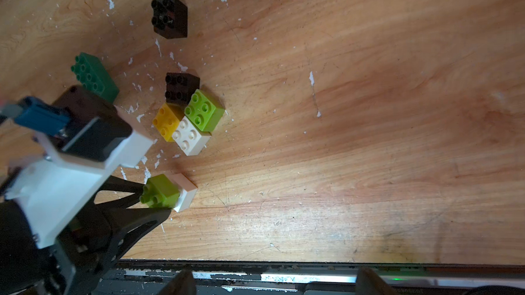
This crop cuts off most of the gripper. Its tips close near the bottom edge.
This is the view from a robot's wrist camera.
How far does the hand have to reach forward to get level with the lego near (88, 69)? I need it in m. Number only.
0.227

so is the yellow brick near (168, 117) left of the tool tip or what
yes

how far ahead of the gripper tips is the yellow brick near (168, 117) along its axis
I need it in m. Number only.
0.170

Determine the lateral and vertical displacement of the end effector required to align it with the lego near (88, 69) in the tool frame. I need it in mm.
left: 253; up: 81

